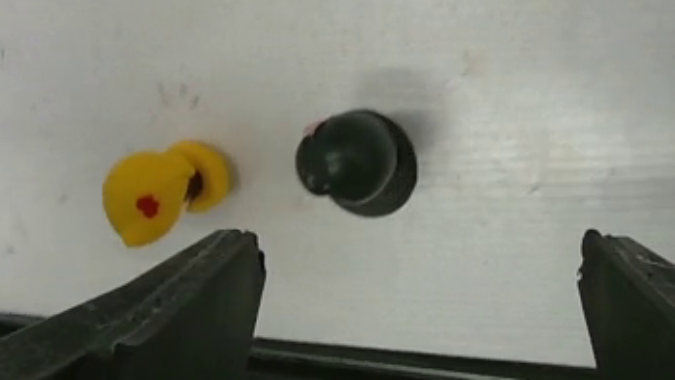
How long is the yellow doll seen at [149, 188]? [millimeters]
Roughly 56 millimeters.
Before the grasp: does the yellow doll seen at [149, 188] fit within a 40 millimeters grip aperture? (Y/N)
Y.
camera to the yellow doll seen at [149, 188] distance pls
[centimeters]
Roughly 30.3 centimeters.
